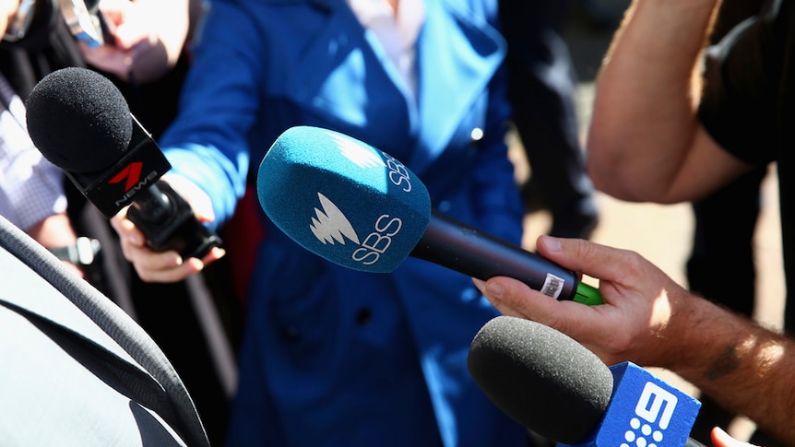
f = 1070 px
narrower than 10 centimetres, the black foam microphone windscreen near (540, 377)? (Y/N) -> Y.
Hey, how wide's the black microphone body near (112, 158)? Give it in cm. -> 6.7
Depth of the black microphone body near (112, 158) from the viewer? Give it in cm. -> 80.6
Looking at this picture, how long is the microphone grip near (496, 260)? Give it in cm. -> 14.4
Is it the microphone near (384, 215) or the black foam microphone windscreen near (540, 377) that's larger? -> microphone
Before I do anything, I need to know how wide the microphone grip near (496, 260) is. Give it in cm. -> 3.2
